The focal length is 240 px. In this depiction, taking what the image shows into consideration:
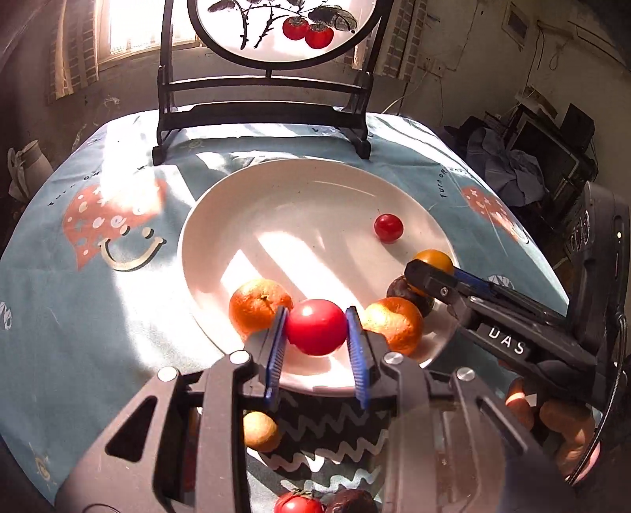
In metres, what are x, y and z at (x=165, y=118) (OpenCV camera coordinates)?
(-0.239, -0.210, 0.289)

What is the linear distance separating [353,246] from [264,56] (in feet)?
1.06

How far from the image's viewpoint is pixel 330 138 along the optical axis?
412 mm

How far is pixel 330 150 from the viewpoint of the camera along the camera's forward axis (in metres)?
0.38

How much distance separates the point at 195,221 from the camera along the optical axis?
0.625ft

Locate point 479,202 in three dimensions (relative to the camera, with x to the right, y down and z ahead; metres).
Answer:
(0.294, -0.086, 0.357)

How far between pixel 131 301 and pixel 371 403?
0.20 m

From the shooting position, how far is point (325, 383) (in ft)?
0.42

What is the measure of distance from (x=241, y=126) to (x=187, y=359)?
405 mm

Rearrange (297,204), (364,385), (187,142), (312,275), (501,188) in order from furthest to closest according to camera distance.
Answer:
(501,188) → (187,142) → (297,204) → (312,275) → (364,385)

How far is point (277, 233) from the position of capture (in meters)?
0.23

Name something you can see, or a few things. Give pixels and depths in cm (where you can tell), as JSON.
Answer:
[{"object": "stemmed tomato", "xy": [297, 503]}, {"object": "pale fruit", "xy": [258, 430], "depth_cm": 11.1}, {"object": "dark patterned bowl", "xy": [327, 434], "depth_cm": 13.0}, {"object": "white plate", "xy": [315, 189], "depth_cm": 27.9}, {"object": "small red cherry tomato", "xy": [388, 227], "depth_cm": 23.7}, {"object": "dark fruit", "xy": [351, 503]}]

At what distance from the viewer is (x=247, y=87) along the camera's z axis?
771mm

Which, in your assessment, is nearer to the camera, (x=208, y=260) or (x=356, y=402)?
(x=356, y=402)

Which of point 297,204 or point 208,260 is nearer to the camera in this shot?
point 208,260

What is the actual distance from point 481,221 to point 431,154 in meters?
0.20

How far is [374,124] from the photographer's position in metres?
0.52

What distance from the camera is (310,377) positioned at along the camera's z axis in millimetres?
135
